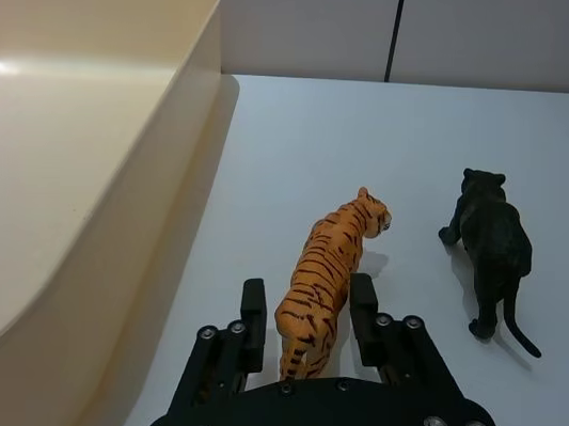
<question>In terms of distance from the camera, does the surface at column 259, row 423 exceed the orange striped tiger at column 326, row 266? (yes/no)</question>
<answer>no</answer>
<question>In terms of distance from the camera, does the black panther toy at column 492, row 241 exceed the central storage box at column 119, row 139? (yes/no)</question>
<answer>no</answer>
<question>In terms of distance from the camera, does the surface at column 386, row 398 exceed the surface at column 91, row 401? (yes/no)</question>
<answer>no</answer>
<question>In terms of distance from the camera, does the surface at column 547, row 170 exceed the surface at column 459, row 72? (yes/no)</question>
<answer>no</answer>
<question>In terms of distance from the camera, does the surface at column 503, row 419 exceed the surface at column 568, row 16? (yes/no)</question>
<answer>no</answer>
